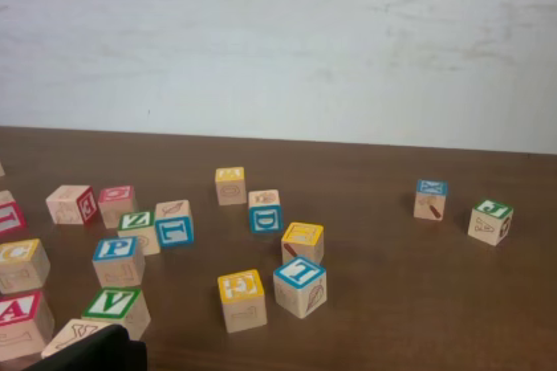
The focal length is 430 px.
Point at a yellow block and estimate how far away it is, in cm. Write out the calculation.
Location: (239, 286)
Edge pixels: (219, 291), (260, 282)
Span in pixels = √((260 − 219)² + (291 − 282)²) = 42 px
Physical span ≈ 3.0 cm
Distance from the camera = focal length × physical span / span in pixels = 430 × 3.0 / 42 = 30.7 cm
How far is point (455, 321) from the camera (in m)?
0.333
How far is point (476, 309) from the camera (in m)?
0.345
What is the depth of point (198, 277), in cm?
37.3
